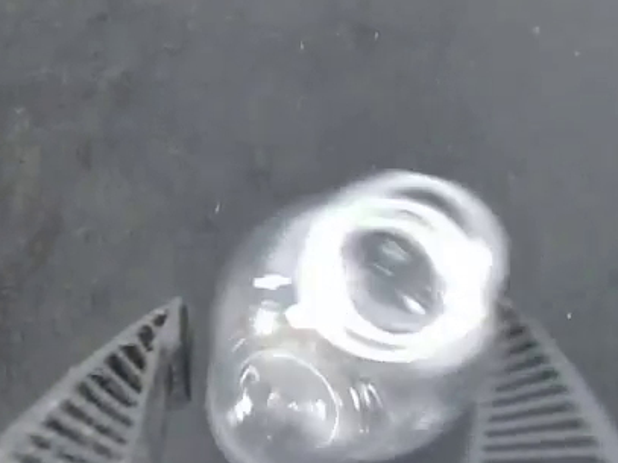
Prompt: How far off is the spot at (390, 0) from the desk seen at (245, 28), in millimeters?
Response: My estimate is 49 millimeters.

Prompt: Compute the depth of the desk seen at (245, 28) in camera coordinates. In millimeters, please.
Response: It's roughly 211 millimeters from the lens.

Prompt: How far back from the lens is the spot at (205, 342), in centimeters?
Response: The depth is 17.9 centimeters.

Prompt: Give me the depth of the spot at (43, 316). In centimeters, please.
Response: 17.4 centimeters from the camera.

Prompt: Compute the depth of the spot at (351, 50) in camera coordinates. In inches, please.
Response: Roughly 8.5 inches from the viewpoint.

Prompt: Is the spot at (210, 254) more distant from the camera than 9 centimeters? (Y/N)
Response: Y

